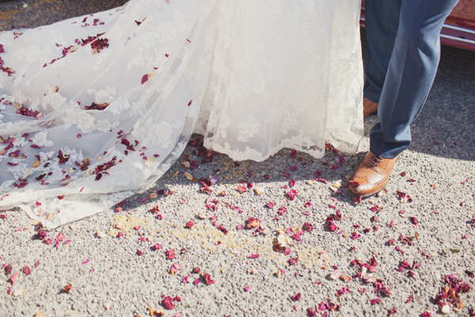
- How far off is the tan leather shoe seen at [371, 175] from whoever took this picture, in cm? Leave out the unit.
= 131.8
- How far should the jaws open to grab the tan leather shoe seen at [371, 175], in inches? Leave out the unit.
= 3.9
